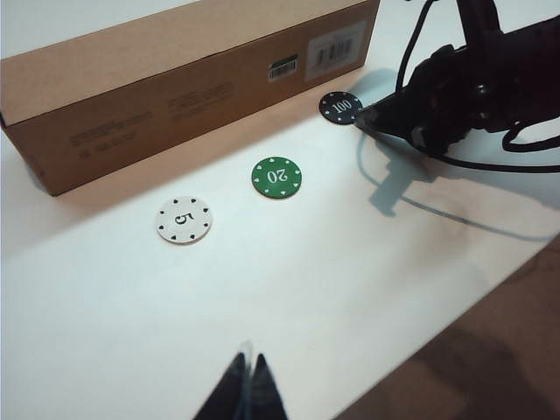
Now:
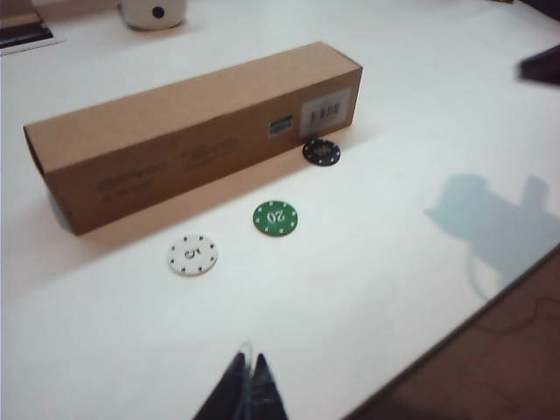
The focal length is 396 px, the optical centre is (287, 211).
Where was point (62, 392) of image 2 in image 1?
[42, 374]
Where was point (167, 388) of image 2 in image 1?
[158, 370]
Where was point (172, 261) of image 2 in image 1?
[161, 227]
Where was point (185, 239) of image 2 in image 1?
[176, 201]
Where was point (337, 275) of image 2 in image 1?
[345, 243]
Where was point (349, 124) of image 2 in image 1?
[361, 65]
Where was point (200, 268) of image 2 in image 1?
[193, 235]
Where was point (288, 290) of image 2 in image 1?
[291, 260]
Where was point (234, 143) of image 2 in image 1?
[229, 88]
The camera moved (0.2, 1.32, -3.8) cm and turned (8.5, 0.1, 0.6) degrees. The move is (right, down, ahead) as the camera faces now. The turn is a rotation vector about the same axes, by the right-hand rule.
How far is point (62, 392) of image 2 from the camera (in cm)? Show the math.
Match in image 1: (42, 374)
Lens distortion: small
Corrected for the turn = (42, 374) rotated by (-8.5, -0.1, -0.6) degrees = (24, 451)
Shift in y = 451 - 392 = 59 px
Pixels from centre = 451 - 211 = 240 px
Depth = (focal length * move down - pixels from centre * move ahead) / shift = (396 * 1.32 - 240 * (-3.8)) / 59 = (522.72 - (-912)) / 59 = 1434.72 / 59 = 24.3 cm
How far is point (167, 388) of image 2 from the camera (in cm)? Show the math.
Match in image 1: (158, 370)
Lens distortion: small
Corrected for the turn = (158, 370) rotated by (-8.5, -0.1, -0.6) degrees = (150, 445)
Shift in y = 445 - 388 = 57 px
Pixels from centre = 445 - 211 = 234 px
Depth = (focal length * move down - pixels from centre * move ahead) / shift = (396 * 1.32 - 234 * (-3.8)) / 57 = (522.72 - (-889.2)) / 57 = 1411.92 / 57 = 24.8 cm
